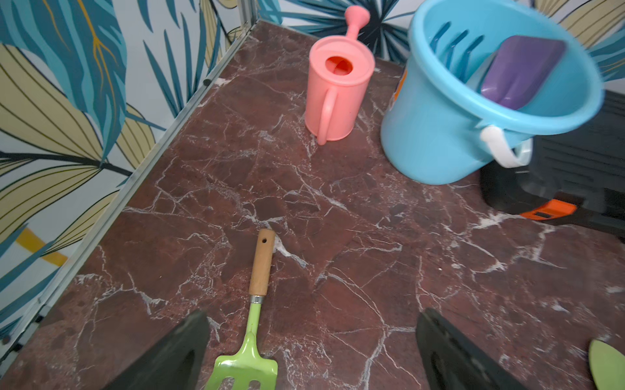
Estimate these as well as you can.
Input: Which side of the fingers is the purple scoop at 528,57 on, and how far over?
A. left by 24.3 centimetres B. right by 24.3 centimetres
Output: B
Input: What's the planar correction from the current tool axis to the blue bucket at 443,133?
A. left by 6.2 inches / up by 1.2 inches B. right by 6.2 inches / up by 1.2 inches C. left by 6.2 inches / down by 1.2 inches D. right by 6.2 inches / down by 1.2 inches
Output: B
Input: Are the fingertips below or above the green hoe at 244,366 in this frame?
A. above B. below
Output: A
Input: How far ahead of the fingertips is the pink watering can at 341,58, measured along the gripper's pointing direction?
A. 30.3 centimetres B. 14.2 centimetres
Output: A
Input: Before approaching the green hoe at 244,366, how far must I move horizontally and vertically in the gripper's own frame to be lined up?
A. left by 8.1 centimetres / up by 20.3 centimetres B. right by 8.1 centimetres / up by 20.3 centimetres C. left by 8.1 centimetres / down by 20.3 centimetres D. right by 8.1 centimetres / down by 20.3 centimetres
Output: C
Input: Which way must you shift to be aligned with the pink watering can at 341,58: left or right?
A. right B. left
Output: A
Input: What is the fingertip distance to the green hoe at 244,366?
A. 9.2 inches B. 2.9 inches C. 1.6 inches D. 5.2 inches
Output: A
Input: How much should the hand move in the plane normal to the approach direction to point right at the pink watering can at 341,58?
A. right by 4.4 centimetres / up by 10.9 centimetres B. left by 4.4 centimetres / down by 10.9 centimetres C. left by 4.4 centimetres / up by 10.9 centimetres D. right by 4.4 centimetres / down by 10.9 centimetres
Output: A
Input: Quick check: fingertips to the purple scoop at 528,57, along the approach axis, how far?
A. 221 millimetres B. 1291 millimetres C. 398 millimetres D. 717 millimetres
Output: A
